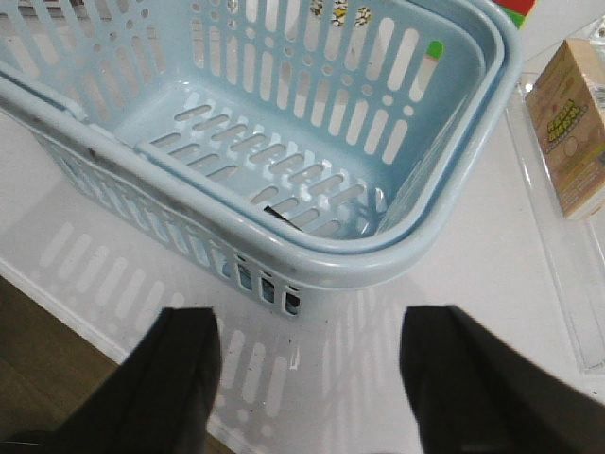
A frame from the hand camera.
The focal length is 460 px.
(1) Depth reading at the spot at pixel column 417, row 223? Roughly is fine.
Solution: 21 cm.
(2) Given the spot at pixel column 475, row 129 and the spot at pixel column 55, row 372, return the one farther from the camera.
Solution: The spot at pixel column 55, row 372.
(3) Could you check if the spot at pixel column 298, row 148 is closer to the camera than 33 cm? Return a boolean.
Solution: False
